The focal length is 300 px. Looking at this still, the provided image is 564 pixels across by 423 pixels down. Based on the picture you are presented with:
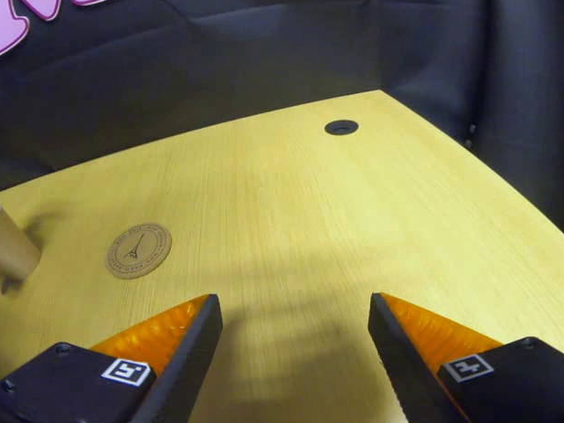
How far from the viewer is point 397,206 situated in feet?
0.959

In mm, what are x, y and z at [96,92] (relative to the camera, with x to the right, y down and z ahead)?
(-345, -232, 419)

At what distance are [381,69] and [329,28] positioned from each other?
0.149 meters

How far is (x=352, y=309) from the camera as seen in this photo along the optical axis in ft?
0.709

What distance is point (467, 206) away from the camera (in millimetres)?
264

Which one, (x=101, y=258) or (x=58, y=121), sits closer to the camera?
(x=101, y=258)

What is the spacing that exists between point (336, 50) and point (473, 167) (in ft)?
1.110

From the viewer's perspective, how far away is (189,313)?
0.440ft

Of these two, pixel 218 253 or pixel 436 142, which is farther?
pixel 436 142

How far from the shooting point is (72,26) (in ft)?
0.960

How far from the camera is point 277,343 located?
20.4 centimetres

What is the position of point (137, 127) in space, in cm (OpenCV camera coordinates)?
(-28.9, -18.0, 51.2)

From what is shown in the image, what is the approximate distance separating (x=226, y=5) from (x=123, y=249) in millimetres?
431

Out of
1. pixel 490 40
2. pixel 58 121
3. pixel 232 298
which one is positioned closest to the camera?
pixel 232 298

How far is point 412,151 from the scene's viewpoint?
1.177 ft

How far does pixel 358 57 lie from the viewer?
0.468m

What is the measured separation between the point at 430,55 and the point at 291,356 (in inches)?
24.20

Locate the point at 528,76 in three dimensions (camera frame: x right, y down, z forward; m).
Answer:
(0.435, -0.248, 0.323)

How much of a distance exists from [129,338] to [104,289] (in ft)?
0.702

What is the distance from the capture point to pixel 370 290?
22.6 cm

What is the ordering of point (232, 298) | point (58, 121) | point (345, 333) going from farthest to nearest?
1. point (58, 121)
2. point (232, 298)
3. point (345, 333)

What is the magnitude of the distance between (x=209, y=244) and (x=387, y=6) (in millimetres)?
522

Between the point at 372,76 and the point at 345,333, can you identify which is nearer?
the point at 345,333
